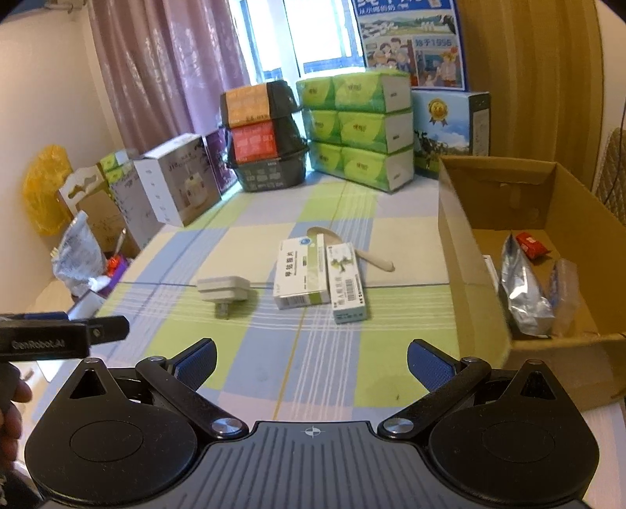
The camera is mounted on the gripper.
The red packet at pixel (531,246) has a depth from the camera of 34.1 centimeters.
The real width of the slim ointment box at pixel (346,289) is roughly 3.9 centimeters.
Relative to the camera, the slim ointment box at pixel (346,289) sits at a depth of 35.6 centimeters.
